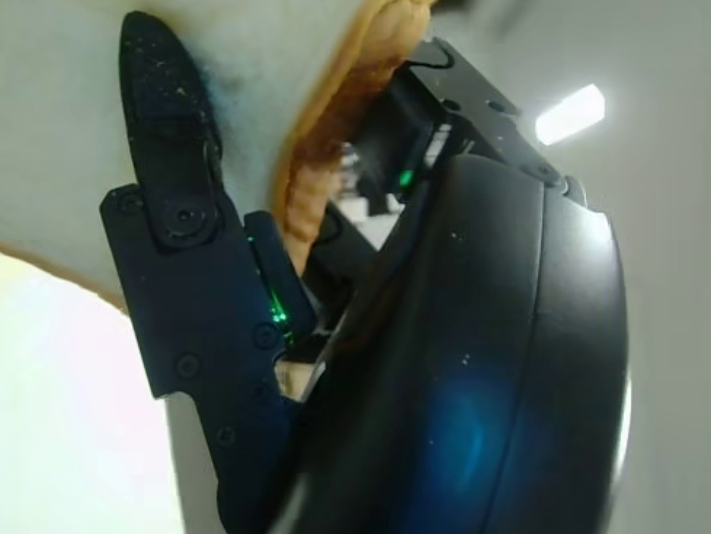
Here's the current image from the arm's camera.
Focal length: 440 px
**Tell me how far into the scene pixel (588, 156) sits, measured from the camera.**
Its depth is about 375.5 centimeters.

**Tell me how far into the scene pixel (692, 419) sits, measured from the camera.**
Its depth is about 340.6 centimeters.

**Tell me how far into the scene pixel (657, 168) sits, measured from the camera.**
Its depth is about 332.4 centimeters.

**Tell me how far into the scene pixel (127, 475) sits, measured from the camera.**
Its depth is about 41.8 centimeters.

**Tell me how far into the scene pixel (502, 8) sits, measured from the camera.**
Its depth is about 394.3 centimeters.

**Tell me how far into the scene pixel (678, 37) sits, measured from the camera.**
Its depth is about 297.1 centimeters.

